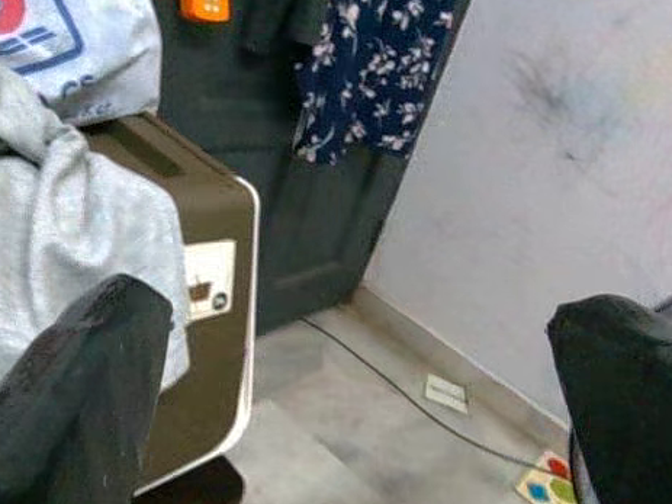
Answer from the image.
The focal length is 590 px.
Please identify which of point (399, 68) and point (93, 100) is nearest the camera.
point (93, 100)

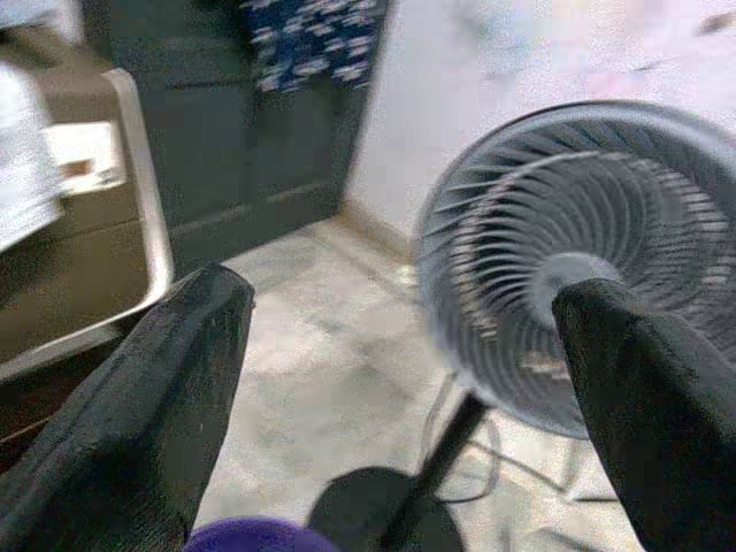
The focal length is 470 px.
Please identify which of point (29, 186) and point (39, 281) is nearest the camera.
point (29, 186)

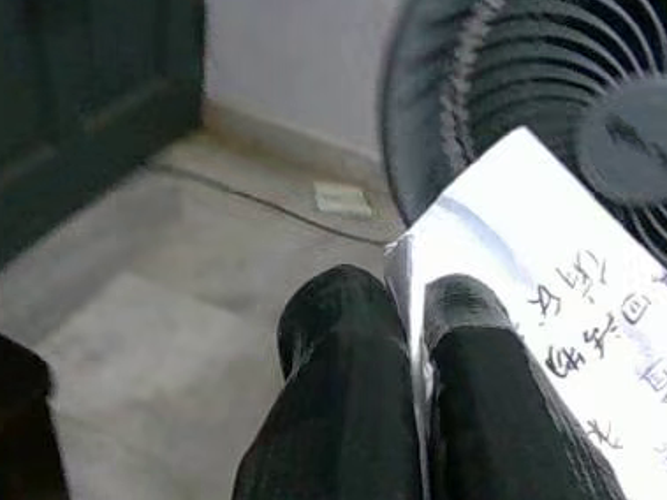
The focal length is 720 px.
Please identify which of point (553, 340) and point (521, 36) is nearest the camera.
point (553, 340)

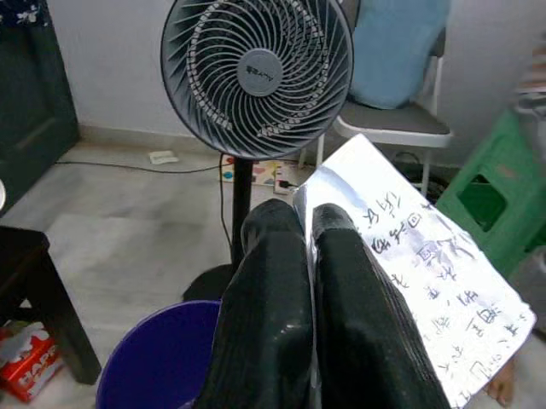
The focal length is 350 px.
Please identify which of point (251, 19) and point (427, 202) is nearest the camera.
point (427, 202)

